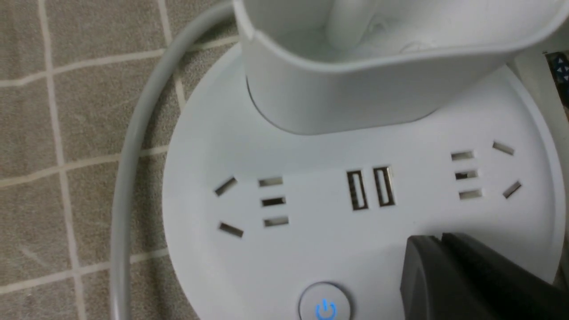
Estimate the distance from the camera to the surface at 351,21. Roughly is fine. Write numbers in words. thirteen centimetres
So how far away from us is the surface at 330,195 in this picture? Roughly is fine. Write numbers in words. thirteen centimetres
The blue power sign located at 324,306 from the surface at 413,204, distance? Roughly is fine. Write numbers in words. four centimetres
